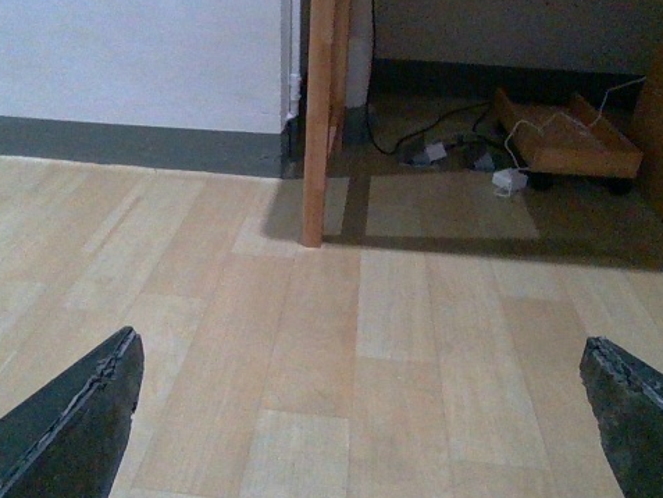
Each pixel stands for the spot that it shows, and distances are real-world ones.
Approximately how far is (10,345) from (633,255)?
110.4cm

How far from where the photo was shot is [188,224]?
3.661ft

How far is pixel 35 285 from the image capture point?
36.29 inches

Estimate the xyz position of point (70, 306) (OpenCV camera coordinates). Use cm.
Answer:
(-42.2, 9.3, 88.1)

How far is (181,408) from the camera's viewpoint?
72.3 cm

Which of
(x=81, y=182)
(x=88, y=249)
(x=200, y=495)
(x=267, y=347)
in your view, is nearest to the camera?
(x=200, y=495)

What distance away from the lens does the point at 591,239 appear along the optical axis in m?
1.134

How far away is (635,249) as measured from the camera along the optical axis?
43.65 inches

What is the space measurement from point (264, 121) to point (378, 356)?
0.504 meters

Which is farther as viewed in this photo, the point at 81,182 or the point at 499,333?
the point at 81,182

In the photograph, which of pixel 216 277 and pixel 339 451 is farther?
pixel 216 277

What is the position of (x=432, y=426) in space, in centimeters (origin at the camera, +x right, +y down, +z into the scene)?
(12.9, 22.7, 71.9)

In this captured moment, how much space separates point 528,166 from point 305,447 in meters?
0.926

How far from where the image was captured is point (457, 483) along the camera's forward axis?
649 mm

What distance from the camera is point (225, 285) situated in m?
0.947

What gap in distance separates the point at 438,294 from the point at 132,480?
55.6 centimetres

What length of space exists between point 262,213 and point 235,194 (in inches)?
4.35

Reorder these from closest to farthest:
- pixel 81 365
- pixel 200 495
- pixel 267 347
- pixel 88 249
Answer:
1. pixel 81 365
2. pixel 200 495
3. pixel 267 347
4. pixel 88 249

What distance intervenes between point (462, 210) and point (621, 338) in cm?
43.6

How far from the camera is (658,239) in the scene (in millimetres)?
1144

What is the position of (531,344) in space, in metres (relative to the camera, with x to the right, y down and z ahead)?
(0.305, 0.145, 0.860)

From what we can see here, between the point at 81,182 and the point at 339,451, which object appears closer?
the point at 339,451

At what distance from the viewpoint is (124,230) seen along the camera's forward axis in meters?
1.084
